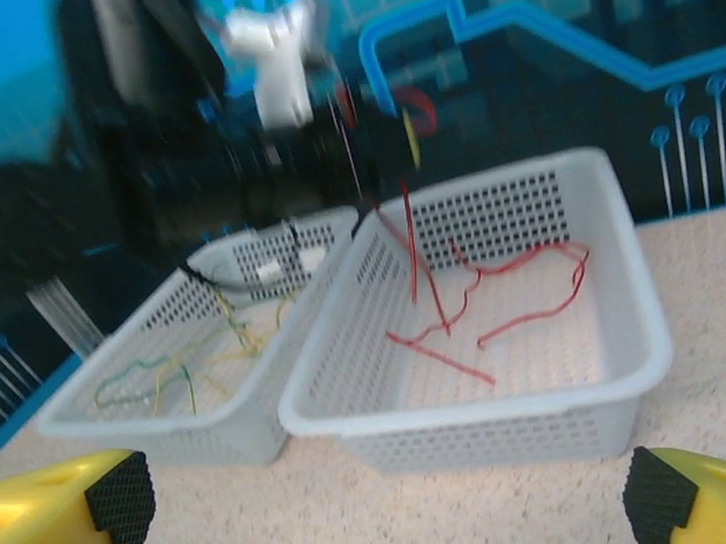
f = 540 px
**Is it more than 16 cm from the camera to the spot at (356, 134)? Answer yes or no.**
Yes

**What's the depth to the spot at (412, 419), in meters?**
Around 0.331 m.

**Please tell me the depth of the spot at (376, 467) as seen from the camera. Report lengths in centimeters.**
Depth: 41.9 cm.

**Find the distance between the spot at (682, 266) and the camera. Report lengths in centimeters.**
The spot at (682, 266) sits about 49.9 cm away.

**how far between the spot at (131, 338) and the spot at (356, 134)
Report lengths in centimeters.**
It comes to 44.3 cm.

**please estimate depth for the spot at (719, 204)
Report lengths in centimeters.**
Roughly 56.8 cm from the viewpoint.

